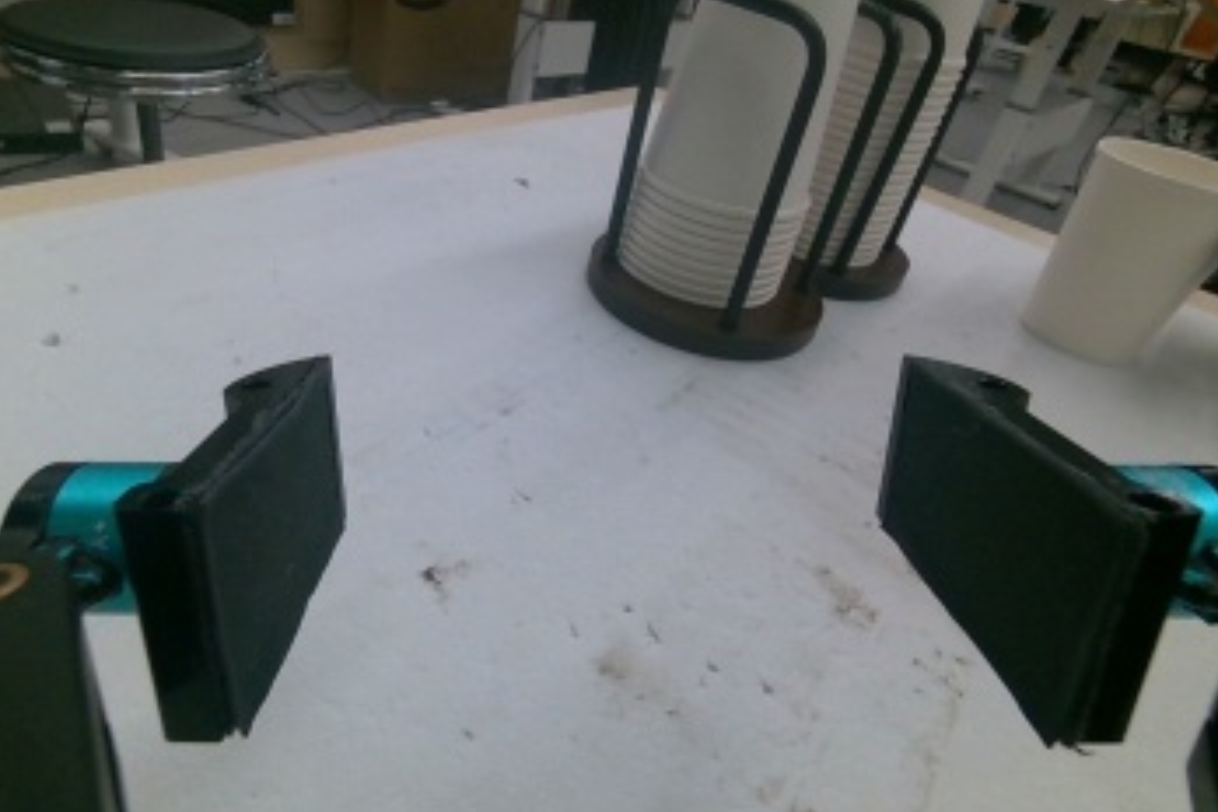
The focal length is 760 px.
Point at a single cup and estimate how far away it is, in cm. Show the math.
Position in the image: (1132, 246)
Edge pixels: (1107, 361), (1198, 157)
Size in pixels = √((1198 - 1107)² + (361 - 157)²) = 223 px
True size ≈ 10.6 cm
Distance = focal length × true size / size in pixels = 760 × 10.6 / 223 = 36.1 cm
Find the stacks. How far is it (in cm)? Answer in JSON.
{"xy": [726, 169], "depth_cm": 28.7}
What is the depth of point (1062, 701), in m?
0.07
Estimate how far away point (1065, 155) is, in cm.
313.2
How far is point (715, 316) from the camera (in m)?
0.31
